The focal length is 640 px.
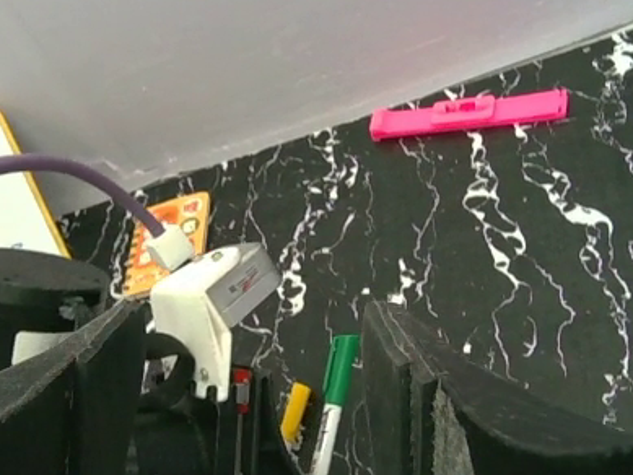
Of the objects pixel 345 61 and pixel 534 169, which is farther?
pixel 345 61

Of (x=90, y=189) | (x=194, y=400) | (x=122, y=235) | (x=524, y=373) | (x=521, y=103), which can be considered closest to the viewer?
(x=194, y=400)

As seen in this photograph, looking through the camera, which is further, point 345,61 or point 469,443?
point 345,61

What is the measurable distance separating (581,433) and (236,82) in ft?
1.853

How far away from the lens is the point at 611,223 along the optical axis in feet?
1.395

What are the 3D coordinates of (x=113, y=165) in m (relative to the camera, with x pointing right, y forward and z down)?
(-0.220, 0.683, -0.078)

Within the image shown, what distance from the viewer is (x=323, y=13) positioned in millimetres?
546

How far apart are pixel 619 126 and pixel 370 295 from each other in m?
0.217

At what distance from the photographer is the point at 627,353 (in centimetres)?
37.1

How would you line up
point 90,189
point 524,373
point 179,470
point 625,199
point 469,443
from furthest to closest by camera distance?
1. point 90,189
2. point 625,199
3. point 524,373
4. point 179,470
5. point 469,443

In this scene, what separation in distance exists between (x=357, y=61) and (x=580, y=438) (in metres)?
0.540

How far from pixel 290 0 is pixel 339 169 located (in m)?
0.148

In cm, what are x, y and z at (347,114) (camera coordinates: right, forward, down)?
(2.9, 60.6, -11.6)

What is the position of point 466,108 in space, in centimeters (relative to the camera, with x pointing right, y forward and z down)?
(12.2, 52.9, -10.6)

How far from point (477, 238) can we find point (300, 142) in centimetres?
21.8

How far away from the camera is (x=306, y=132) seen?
61.5 centimetres

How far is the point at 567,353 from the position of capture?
15.15 inches

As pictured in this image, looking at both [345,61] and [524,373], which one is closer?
[524,373]

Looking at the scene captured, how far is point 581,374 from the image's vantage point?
1.225 feet

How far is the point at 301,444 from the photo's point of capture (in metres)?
0.419

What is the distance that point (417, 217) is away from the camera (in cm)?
49.7

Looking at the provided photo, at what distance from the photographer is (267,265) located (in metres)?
0.304

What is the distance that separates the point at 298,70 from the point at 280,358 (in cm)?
27.0
